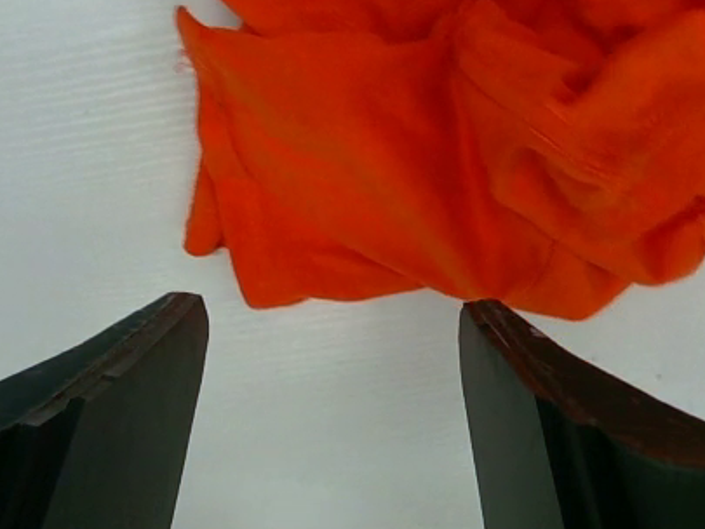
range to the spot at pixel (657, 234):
262 mm.
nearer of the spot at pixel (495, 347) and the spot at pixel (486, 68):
The spot at pixel (495, 347).
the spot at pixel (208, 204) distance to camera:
273 mm.
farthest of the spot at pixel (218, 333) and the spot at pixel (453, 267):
The spot at pixel (218, 333).
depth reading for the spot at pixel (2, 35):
258 mm.
